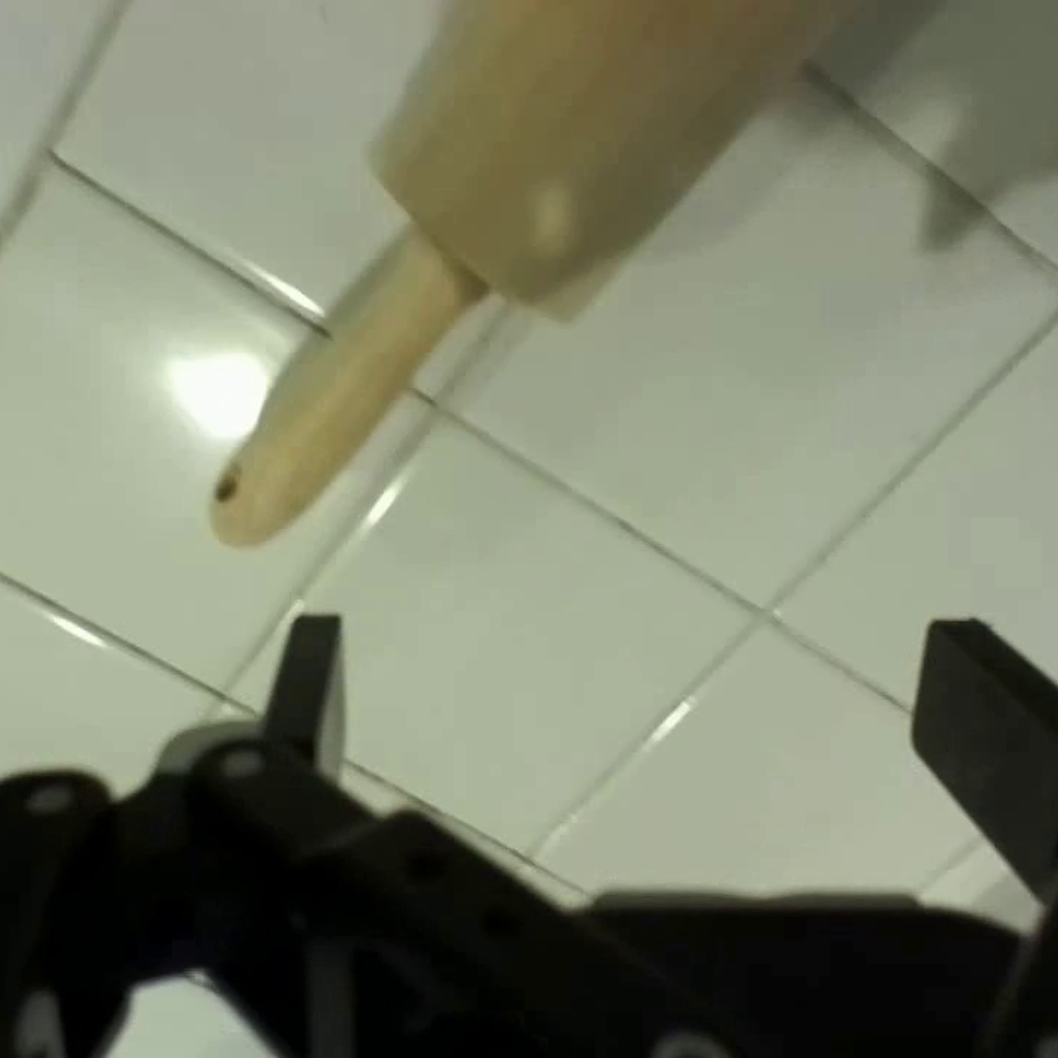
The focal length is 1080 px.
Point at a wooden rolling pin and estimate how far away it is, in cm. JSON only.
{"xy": [578, 105], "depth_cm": 18.8}
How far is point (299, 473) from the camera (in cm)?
24.3
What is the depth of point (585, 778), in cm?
33.0
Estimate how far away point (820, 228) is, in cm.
25.7
